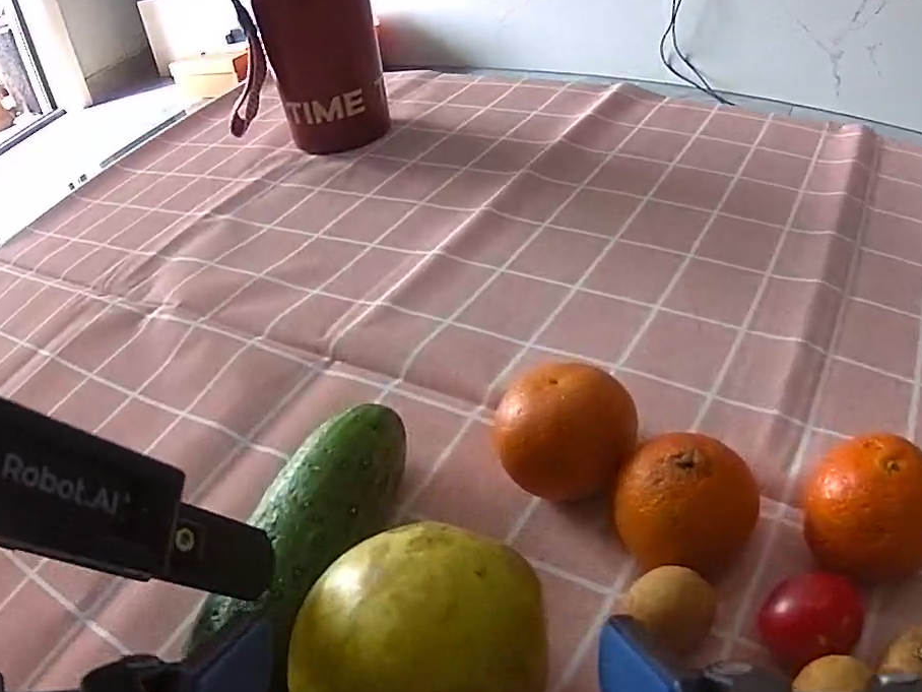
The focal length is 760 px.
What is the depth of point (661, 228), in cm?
35.4
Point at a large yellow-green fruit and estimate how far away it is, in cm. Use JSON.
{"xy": [417, 644], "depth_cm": 15.5}
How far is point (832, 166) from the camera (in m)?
0.378
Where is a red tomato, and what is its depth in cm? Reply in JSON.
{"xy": [812, 617], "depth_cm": 17.9}
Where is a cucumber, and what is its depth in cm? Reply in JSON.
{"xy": [333, 493], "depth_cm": 22.2}
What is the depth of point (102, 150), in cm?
187.3
